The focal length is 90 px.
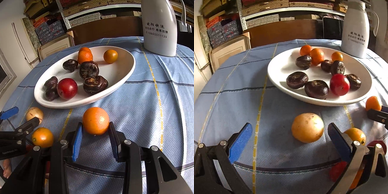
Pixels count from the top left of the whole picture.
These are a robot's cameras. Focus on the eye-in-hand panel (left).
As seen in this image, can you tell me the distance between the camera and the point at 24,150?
3.05 inches

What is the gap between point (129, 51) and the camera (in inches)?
11.44

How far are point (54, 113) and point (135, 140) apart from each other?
15.5 centimetres

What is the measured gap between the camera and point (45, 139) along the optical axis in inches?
4.23

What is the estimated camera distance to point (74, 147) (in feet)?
0.229

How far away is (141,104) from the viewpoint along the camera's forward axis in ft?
0.453

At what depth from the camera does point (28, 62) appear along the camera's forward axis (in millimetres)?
1035

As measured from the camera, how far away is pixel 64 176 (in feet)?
0.128

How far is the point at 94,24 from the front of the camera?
833 mm

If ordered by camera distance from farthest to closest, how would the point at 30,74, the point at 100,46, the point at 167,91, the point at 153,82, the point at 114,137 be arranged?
the point at 30,74, the point at 100,46, the point at 153,82, the point at 167,91, the point at 114,137

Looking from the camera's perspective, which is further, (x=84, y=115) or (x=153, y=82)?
(x=153, y=82)

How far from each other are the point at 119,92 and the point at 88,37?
1080mm

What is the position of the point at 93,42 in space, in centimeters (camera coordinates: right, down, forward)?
(-2.0, -31.7, 46.2)

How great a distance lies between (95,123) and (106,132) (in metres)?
0.031

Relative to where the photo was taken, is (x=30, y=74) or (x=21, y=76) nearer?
(x=30, y=74)

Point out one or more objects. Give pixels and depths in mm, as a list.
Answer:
- orange [95,120]: 105 mm
- white plate [131,65]: 163 mm
- counter [169,104]: 121 mm

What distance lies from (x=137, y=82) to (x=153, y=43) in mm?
199

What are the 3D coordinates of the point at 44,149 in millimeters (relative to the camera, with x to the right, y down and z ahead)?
(-48, 48, 65)
